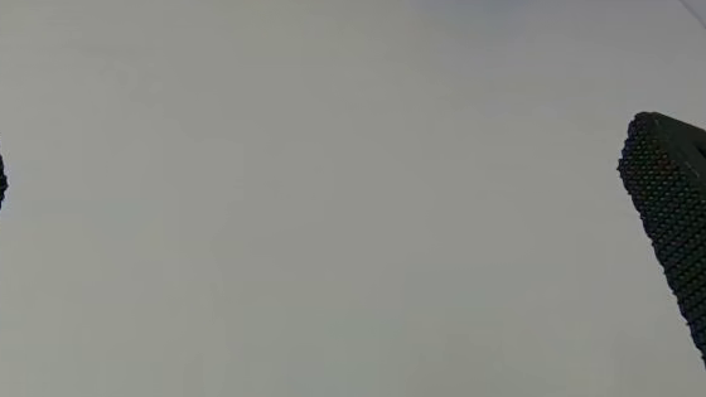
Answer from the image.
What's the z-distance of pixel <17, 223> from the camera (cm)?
Roughly 31.2 centimetres.
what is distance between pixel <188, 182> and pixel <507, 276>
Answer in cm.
Roughly 13.3 centimetres.
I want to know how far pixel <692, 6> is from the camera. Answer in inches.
Roughly 19.2 inches.
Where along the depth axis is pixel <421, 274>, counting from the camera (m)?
Roughly 0.308 metres.
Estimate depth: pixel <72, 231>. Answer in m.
Roughly 0.310 metres.
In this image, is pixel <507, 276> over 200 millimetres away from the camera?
Yes.
